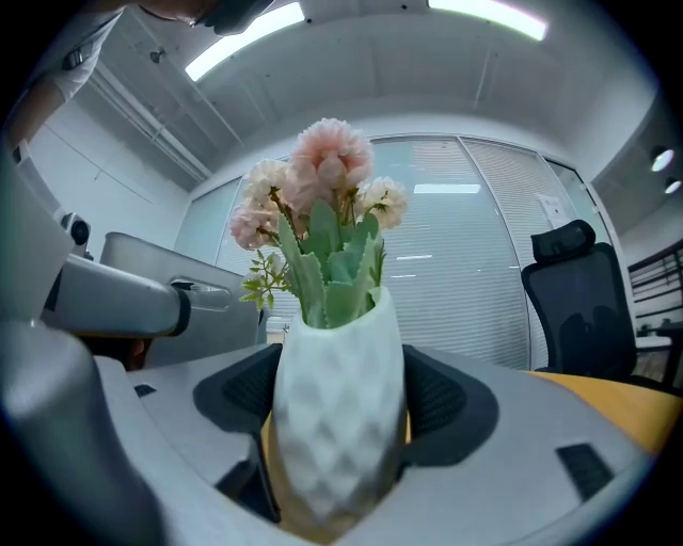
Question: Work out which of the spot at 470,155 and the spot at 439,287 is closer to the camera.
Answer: the spot at 439,287

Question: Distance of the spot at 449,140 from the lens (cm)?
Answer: 102.8 cm

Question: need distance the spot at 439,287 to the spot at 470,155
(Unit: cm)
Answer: 115.6 cm

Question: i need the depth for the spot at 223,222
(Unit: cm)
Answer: 129.5 cm

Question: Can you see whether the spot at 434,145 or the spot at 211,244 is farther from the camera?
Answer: the spot at 211,244

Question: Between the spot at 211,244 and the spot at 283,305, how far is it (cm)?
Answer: 101.9 cm

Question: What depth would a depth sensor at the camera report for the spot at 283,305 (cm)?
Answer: 91.7 cm

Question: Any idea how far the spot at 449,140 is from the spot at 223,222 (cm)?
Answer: 219.7 cm

